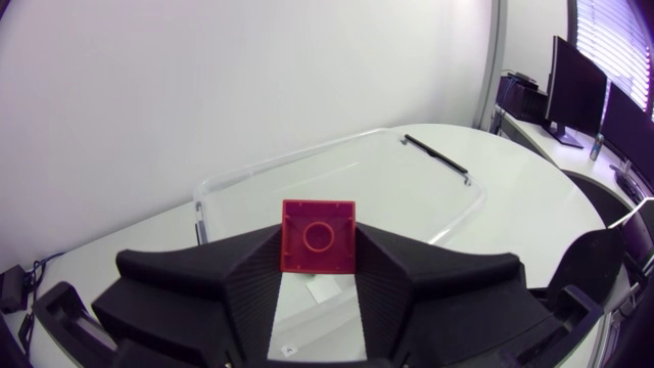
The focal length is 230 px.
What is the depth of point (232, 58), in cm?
39.5
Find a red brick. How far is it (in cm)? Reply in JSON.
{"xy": [319, 237], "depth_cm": 9.7}
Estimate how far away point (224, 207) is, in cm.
25.3
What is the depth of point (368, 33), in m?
0.545
